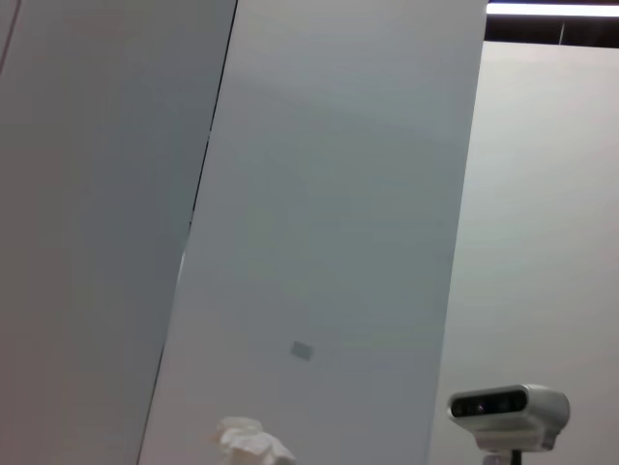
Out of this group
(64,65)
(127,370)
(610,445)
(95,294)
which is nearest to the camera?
(64,65)

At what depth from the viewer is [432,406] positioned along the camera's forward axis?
0.847 meters

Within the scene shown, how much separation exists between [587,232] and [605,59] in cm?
52.5

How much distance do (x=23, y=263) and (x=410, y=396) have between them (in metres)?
0.548

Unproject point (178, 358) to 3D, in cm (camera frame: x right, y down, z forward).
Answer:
(-18.1, 17.9, 85.9)

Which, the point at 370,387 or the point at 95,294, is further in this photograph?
the point at 370,387

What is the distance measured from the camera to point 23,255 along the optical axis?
55.7 cm

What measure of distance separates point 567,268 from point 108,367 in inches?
54.93

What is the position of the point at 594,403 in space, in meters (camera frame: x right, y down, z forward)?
(0.805, 0.464, 1.645)

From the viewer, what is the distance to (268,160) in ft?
2.990

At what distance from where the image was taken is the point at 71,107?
60.1cm

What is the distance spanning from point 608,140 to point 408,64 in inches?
42.93

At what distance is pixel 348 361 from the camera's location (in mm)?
858

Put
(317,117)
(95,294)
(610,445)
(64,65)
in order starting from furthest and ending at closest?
(610,445) > (317,117) > (95,294) > (64,65)

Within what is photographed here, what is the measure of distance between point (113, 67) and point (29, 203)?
0.197 meters

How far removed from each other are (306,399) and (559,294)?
111.7cm

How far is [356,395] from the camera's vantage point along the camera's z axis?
2.788 feet

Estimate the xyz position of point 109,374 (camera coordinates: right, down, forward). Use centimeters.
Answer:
(-23.8, 17.1, 73.1)

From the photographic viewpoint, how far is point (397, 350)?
860 mm

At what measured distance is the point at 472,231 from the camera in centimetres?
172.8

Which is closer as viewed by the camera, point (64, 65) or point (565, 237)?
point (64, 65)

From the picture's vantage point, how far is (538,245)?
1715 millimetres

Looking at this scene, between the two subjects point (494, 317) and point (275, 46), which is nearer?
point (275, 46)
